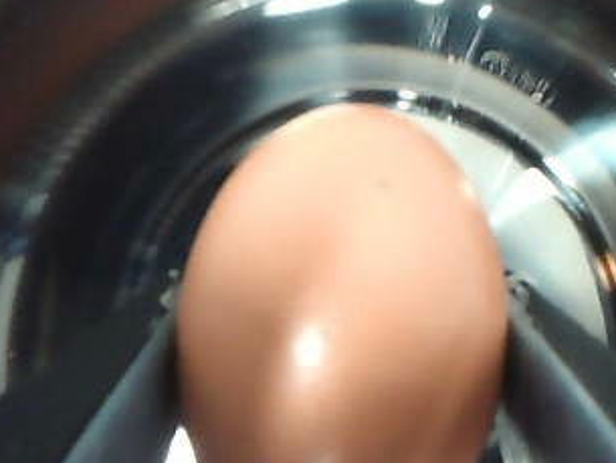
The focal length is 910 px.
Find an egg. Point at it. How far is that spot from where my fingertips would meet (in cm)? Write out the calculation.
Where the fingertips would meet: at (350, 296), depth ≈ 13.4 cm
Egg: at (342, 300), depth ≈ 9.8 cm
Ahead = object depth - fingertip depth = 9.8 - 13.4 = -3.6 cm
Right of the fingertips ≈ -0.1 cm
Down from the fingertips ≈ -0.7 cm
Total distance = √(ahead² + right² + down²) = √((-3.6)² + (-0.1)² + (-0.7)²) = 3.7 cm
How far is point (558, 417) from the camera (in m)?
0.099
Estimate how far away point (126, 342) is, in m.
0.104
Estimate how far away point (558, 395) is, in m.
0.099
